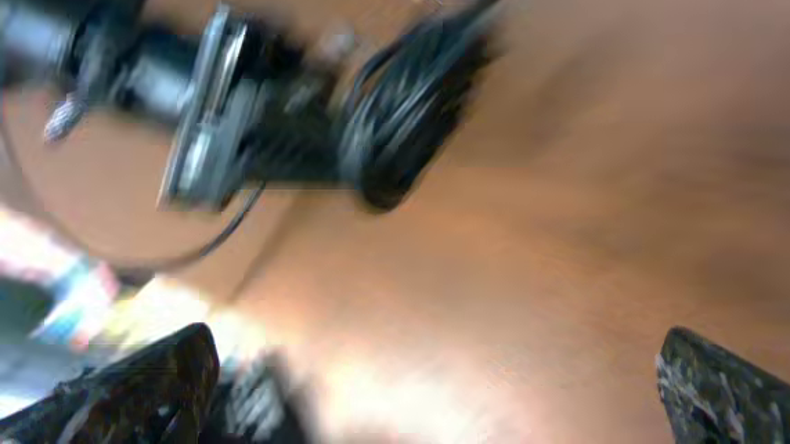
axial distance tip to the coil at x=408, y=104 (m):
0.12
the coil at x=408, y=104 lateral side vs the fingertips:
left
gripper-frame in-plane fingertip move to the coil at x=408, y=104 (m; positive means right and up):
-0.01, 0.03
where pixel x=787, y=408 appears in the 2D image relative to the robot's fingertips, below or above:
below
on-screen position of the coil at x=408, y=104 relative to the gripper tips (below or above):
above
